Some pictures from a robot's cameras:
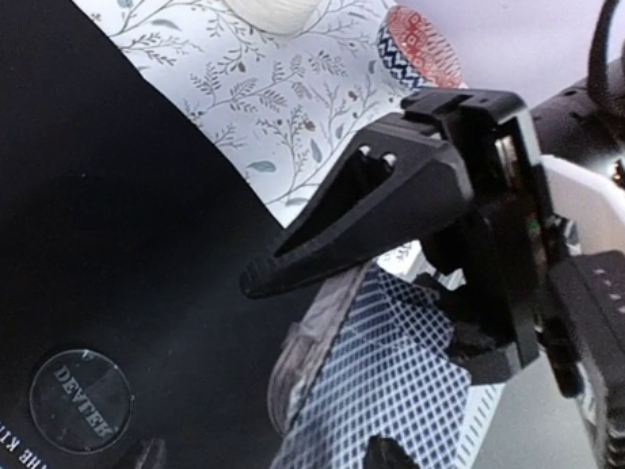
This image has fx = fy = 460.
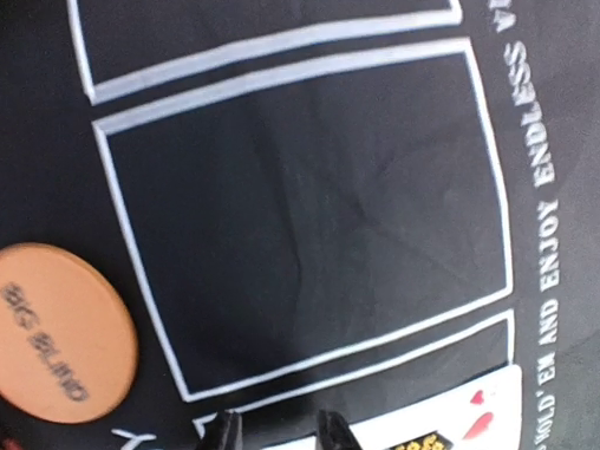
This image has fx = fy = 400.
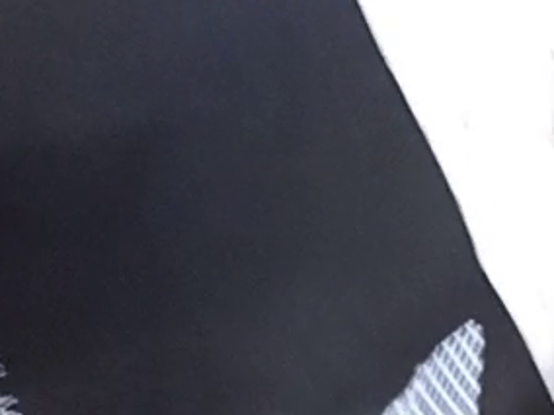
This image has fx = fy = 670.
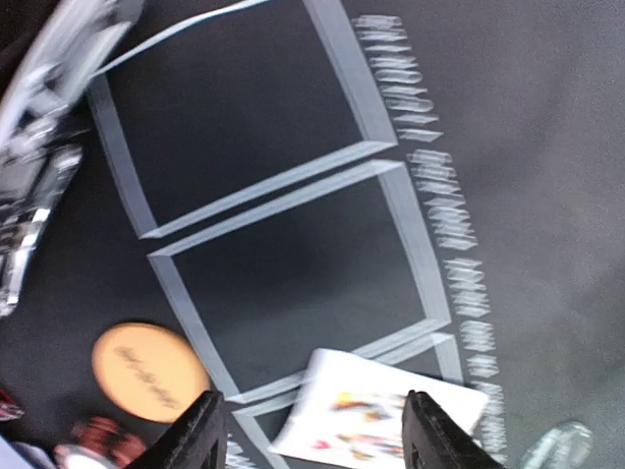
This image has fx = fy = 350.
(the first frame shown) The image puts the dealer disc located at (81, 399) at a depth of 224mm.
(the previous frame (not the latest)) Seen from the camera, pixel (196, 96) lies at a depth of 264mm.
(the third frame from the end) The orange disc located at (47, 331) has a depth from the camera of 83mm.
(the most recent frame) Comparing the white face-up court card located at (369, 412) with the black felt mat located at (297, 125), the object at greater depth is the white face-up court card.
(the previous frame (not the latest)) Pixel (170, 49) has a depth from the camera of 264mm.
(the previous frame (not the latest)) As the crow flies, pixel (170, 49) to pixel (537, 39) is 334mm.
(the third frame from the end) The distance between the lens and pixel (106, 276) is 87mm.
